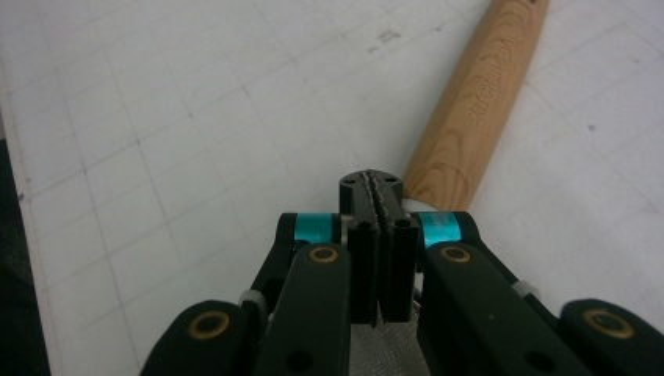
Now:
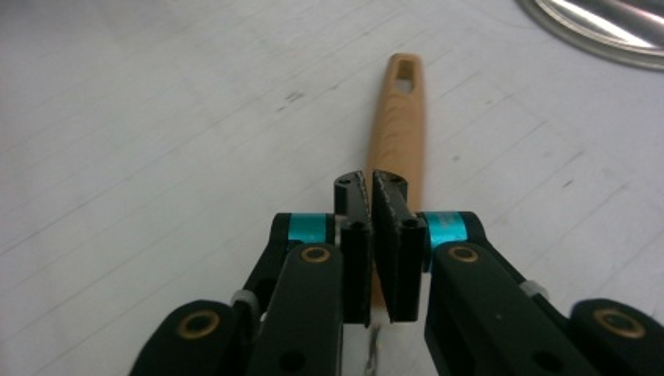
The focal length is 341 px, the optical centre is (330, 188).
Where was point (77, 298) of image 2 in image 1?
[134, 244]
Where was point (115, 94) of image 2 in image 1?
[175, 17]
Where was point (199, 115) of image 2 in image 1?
[274, 48]
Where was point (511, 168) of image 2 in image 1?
[663, 146]
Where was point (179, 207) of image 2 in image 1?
[250, 153]
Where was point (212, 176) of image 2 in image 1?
[288, 120]
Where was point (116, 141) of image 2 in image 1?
[177, 71]
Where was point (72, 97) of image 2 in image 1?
[127, 17]
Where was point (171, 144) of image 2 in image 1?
[240, 80]
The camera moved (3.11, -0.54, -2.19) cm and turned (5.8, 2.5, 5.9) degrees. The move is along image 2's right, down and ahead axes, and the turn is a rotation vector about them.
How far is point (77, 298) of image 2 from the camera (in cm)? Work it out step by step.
Same point in image 1: (134, 244)
Lens distortion: small
With the camera's turn undone = (134, 244) rotated by (-5.8, -2.5, -5.9) degrees = (117, 304)
Disparity in x = 117 - 77 = 40 px
Pixels from centre = 117 - 330 = -213 px
Depth = (focal length · move right - pixels from centre · move ahead) / disparity = (341 · 3.11 - (-213) · (-2.19)) / 40 = (1060.51 - 466.47) / 40 = 594.04 / 40 = 14.9 cm
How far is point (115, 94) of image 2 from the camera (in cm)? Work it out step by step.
Same point in image 1: (175, 17)
Lens distortion: small
With the camera's turn undone = (175, 17) rotated by (-5.8, -2.5, -5.9) degrees = (149, 72)
Disparity in x = 149 - 115 = 34 px
Pixels from centre = 149 - 330 = -181 px
Depth = (focal length · move right - pixels from centre · move ahead) / disparity = (341 · 3.11 - (-181) · (-2.19)) / 34 = (1060.51 - 396.39) / 34 = 664.12 / 34 = 19.5 cm
